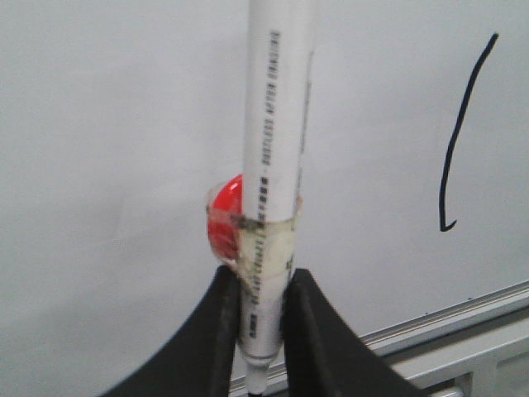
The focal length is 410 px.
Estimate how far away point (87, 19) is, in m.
0.141
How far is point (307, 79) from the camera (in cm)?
8.8
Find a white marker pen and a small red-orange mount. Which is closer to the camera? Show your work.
White marker pen: at (282, 24), depth ≈ 8.0 cm
Small red-orange mount: at (228, 200), depth ≈ 10.7 cm
Comparison: 8.0 < 10.7
Closer: white marker pen
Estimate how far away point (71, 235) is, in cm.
17.9
